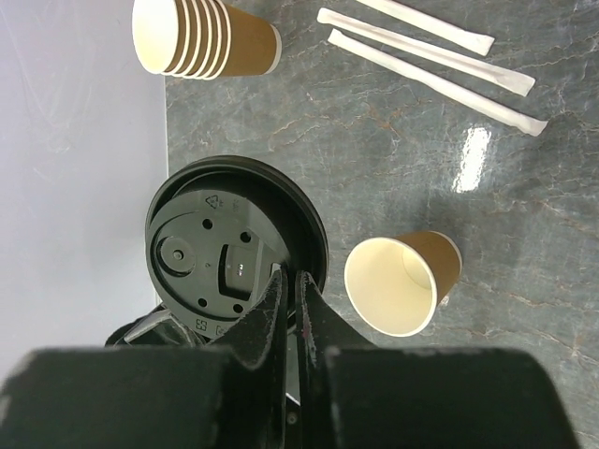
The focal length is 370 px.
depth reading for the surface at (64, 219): 70.1cm
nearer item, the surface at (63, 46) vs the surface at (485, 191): the surface at (485, 191)
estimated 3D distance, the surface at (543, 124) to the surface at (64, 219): 77.0cm
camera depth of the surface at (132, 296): 86.1cm
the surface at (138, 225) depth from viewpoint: 81.9cm
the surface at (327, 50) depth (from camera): 41.7cm
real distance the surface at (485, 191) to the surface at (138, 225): 71.9cm
